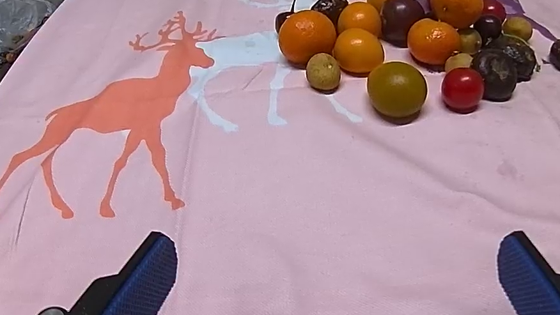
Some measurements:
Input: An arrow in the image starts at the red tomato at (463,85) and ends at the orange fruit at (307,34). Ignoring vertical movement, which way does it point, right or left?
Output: left
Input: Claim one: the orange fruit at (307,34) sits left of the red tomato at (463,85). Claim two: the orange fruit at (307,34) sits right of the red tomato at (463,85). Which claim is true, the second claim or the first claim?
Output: the first claim
